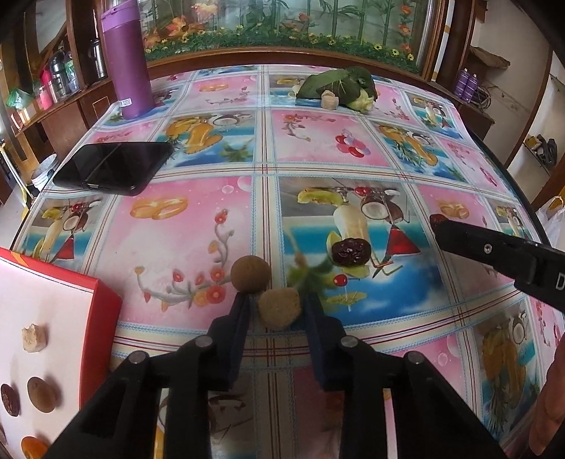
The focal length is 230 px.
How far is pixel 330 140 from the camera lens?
0.784 feet

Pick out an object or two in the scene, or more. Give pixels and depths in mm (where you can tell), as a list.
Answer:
- counter [327,141]: 236 mm
- brown round fruit [41,394]
- pale chunk [34,339]
- tan round fruit [280,308]: 112 mm

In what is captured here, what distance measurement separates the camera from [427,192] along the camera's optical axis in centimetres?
20.2

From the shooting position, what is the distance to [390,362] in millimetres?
67

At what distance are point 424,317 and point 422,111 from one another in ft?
1.426

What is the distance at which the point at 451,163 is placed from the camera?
0.838ft

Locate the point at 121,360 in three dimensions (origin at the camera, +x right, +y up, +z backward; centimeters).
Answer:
(-9.8, -7.8, -9.3)

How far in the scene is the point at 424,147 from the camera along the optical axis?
270mm

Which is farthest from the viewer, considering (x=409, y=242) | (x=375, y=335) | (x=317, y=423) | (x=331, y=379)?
(x=409, y=242)

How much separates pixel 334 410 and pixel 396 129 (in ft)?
1.162

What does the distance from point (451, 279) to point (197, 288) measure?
0.625 feet

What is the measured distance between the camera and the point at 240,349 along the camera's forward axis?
0.273 ft

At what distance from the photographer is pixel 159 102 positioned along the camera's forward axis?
0.318 meters

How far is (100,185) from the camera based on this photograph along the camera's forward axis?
16.7 centimetres

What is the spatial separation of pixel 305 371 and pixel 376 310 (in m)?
0.058

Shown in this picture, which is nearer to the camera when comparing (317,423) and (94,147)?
(317,423)

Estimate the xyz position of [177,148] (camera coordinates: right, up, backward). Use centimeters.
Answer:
(-11.5, 9.1, -21.9)

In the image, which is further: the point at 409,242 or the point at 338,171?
the point at 338,171
